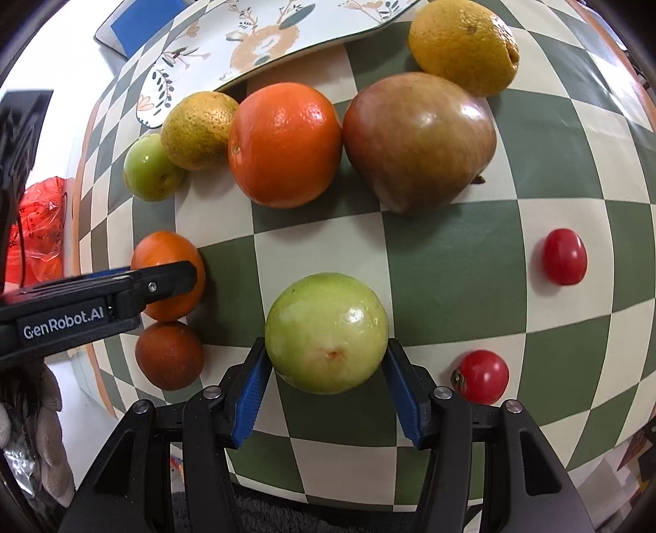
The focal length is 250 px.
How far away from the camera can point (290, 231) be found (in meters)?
0.124

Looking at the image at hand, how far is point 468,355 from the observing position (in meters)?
0.099

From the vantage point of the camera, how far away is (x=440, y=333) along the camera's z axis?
4.13 inches

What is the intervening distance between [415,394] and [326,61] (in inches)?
6.68

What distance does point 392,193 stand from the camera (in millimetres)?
83

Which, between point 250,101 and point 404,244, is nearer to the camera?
point 250,101

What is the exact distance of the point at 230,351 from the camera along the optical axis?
0.479ft

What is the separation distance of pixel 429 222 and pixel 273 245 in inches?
3.04

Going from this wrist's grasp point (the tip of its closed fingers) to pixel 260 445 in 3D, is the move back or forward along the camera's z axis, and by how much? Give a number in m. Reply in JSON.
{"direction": "forward", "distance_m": 0.020}

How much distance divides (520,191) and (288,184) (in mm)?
103

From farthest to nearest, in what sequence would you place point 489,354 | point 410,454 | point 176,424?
point 410,454
point 489,354
point 176,424

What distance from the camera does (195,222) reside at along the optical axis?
14.6cm

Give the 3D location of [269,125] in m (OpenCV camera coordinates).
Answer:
(-0.019, -0.052, 0.073)

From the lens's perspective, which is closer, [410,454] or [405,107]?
[405,107]

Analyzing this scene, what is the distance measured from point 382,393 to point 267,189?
10.8cm

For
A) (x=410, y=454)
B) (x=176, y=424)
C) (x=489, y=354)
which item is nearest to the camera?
(x=176, y=424)

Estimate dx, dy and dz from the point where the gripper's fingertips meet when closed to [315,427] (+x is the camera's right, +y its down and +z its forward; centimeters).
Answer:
(-0.7, 5.2, 0.2)

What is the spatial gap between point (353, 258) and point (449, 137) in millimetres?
68

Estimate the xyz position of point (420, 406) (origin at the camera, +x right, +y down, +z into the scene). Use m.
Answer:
(0.028, 0.039, 0.065)

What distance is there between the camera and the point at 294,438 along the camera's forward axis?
0.453 feet

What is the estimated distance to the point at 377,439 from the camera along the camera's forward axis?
0.392ft

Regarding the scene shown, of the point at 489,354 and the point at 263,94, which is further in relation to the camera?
the point at 489,354

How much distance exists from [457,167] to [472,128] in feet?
0.049

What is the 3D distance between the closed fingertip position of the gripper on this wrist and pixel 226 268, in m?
0.073

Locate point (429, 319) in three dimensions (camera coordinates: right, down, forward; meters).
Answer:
(0.046, 0.019, 0.106)

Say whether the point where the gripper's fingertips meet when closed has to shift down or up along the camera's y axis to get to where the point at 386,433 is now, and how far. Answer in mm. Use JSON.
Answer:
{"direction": "down", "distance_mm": 49}

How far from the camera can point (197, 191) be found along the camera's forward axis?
14.4 cm
